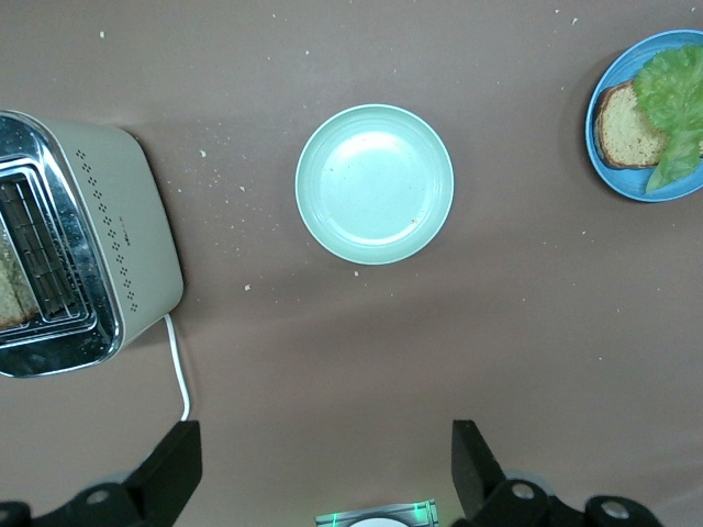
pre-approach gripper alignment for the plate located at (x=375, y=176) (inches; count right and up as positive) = +1.4, +5.8
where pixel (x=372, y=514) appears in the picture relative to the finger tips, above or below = below
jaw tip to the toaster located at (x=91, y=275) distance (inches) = 13.3
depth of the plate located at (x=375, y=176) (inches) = 21.5
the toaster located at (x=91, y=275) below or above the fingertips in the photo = above
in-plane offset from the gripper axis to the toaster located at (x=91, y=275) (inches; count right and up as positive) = -9.4, +1.4
